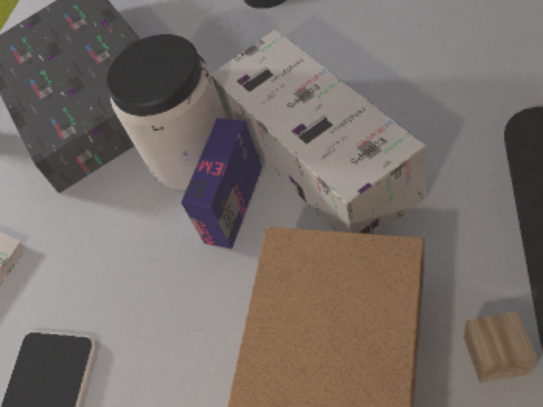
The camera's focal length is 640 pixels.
(1) How far does the spot at pixel (260, 275) lie from the point of view of this shot? Roughly is fine. Say it as you would aloud.
Solution: forty-five centimetres
(2) How far does the spot at pixel (246, 368) lie from the point of view of this shot? Roughly is fine. Say it as you would aloud.
Solution: forty-two centimetres
(3) How far does the spot at pixel (276, 361) lie from the point of view of this shot? Roughly is fine. Say it as you would aloud.
Solution: forty-two centimetres
(4) How far does the spot at pixel (97, 348) lie from the point of view of this shot? Roughly is fine. Say it as you would aloud.
Solution: fifty-one centimetres
(5) How far does the spot at pixel (308, 309) lie from the point of view of this shot? Roughly is fine. Say it as you would aloud.
Solution: forty-three centimetres
(6) How far does the spot at pixel (265, 253) lie from the point of view of this shot? Roughly is fine. Say it as you would aloud.
Solution: forty-six centimetres
(7) What's the camera's distance to the spot at pixel (56, 128)? Roughly is fine. Say it as you would aloud.
Solution: fifty-eight centimetres
